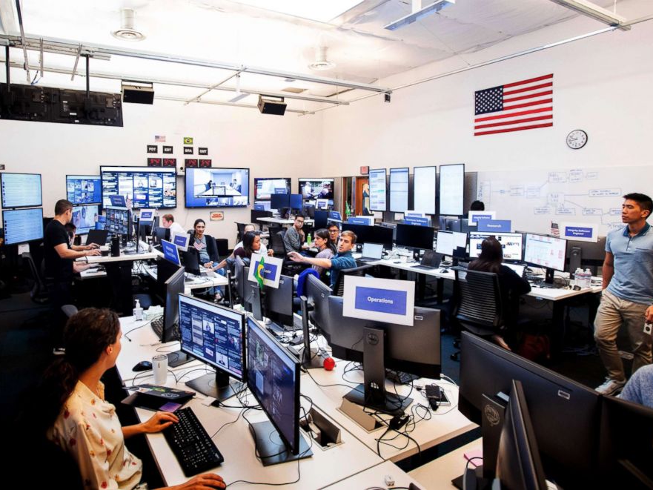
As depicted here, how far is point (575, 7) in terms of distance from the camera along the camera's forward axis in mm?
4676

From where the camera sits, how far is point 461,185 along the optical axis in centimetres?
832

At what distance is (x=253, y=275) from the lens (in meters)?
3.13

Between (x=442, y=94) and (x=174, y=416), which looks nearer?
(x=174, y=416)

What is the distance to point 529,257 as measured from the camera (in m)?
5.27

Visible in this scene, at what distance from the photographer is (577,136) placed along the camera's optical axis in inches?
266

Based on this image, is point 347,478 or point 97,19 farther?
point 97,19

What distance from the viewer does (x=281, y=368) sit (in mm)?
1663

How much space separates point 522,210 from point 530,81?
84.9 inches

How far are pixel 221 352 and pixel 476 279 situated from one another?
2690mm

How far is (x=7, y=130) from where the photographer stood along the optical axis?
27.8 ft

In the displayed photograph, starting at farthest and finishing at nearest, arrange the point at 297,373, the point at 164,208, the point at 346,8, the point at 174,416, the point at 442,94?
the point at 164,208 > the point at 442,94 > the point at 346,8 > the point at 174,416 > the point at 297,373

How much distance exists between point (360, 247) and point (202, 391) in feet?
18.3

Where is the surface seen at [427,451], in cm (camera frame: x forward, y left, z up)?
(206, -48, -99)

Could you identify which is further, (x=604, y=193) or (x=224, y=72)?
(x=224, y=72)

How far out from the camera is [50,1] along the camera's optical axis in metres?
5.58

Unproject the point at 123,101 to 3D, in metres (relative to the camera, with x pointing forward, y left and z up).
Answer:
(6.79, 3.26, 2.30)

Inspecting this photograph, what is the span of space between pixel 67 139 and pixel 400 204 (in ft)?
24.4

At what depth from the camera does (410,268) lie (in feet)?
19.9

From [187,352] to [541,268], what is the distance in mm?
4834

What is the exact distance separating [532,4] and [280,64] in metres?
4.59

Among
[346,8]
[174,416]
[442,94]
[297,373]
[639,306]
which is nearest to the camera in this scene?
[297,373]

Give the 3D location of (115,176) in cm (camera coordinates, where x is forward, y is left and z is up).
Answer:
(968, 483, 157)
